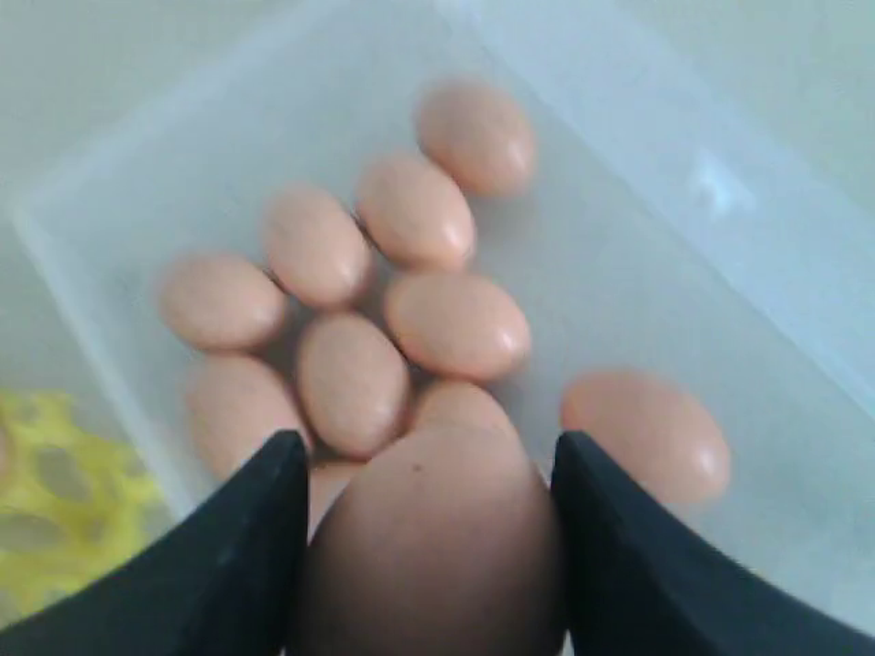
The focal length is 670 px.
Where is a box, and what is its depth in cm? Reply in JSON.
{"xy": [656, 207], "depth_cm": 31.5}
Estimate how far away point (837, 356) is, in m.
0.279
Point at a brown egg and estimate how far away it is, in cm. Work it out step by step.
Location: (431, 547)
Opposite edges: (312, 541), (561, 541)
Size in the image = 561 - 312 = 249 px
Real size ≈ 3.9 cm
Depth = focal length * real size / size in the image = 670 * 3.9 / 249 = 10.5 cm
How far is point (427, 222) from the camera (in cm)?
27.4
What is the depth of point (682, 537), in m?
0.084
